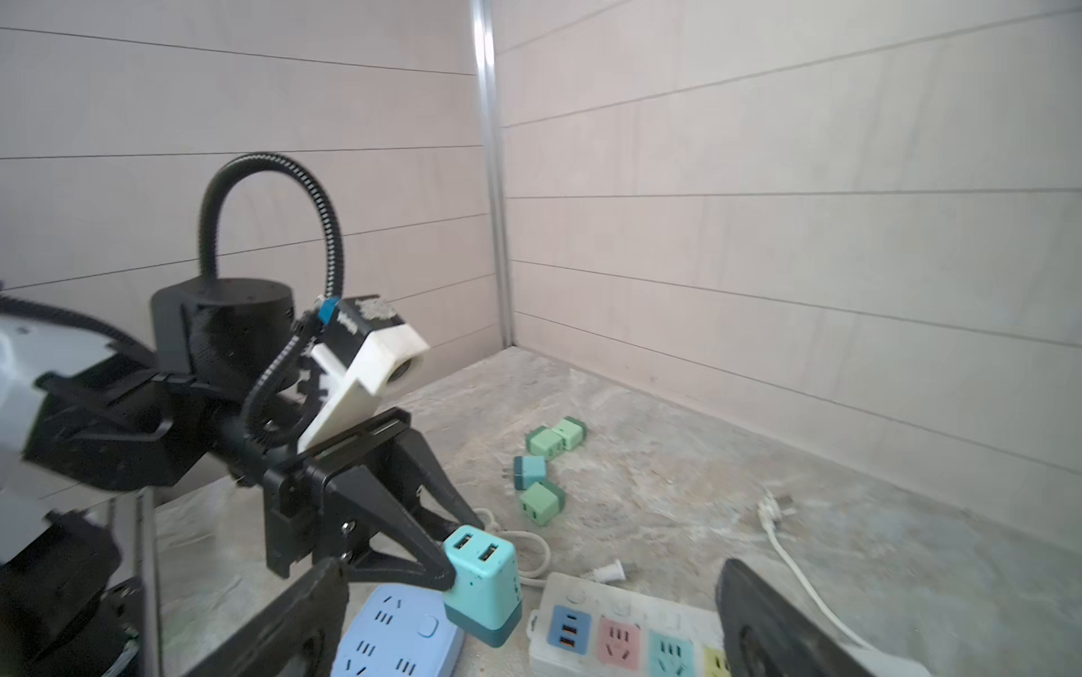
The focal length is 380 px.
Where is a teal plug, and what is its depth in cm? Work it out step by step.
Position in the image: (482, 600)
Edges: (452, 586), (519, 586)
Size in pixels = 519 − 452 = 67 px
Actual size ≈ 3.5 cm
Distance from the camera = focal length × actual size ÷ size in pixels = 380 × 3.5 ÷ 67 = 19.9 cm
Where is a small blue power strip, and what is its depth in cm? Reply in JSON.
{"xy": [403, 638], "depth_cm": 33.4}
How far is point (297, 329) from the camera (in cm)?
20.8
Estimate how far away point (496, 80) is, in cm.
79.2
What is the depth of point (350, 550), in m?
0.219
